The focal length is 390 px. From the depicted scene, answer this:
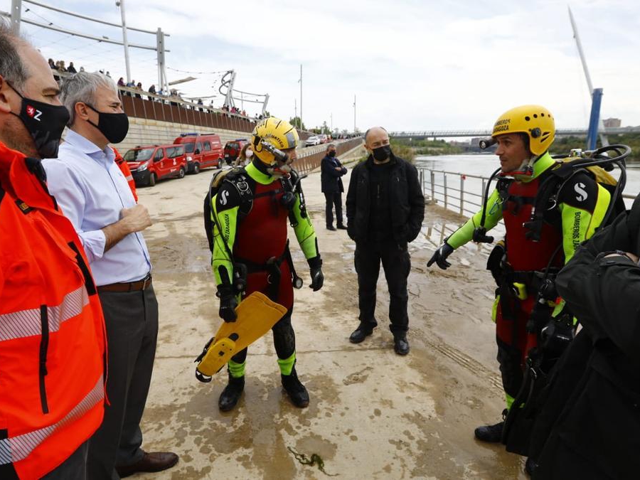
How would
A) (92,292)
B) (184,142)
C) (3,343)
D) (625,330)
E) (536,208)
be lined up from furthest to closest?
(184,142)
(536,208)
(92,292)
(625,330)
(3,343)

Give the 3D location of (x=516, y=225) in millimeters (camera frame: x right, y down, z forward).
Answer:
(1232, -91, 2588)

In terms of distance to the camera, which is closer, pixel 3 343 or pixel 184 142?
pixel 3 343

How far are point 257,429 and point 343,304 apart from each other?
7.58ft

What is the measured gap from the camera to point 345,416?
9.32ft

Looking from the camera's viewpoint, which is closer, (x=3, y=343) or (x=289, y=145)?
(x=3, y=343)

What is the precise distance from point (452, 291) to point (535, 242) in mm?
2853

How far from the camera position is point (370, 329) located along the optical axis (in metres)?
4.05

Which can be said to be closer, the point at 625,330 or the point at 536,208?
the point at 625,330

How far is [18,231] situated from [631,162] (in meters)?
8.22

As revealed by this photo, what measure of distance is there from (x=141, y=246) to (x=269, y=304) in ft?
3.06

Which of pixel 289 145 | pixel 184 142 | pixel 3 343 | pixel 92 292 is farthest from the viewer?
pixel 184 142

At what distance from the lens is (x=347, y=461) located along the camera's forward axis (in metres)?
2.43

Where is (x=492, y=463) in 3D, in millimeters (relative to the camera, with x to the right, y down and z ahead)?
(1046, 1371, 2492)

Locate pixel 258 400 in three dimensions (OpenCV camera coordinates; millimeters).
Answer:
(-492, 1258, 2999)

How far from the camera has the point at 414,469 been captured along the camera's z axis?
2.39 metres

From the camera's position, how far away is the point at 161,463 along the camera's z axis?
2.27 m

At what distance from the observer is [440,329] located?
4208 millimetres

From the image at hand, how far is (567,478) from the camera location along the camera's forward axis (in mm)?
1386

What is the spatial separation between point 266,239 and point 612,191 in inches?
83.9

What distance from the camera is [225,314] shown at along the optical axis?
2.57 m

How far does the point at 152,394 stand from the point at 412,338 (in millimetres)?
2509

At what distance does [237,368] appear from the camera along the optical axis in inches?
117
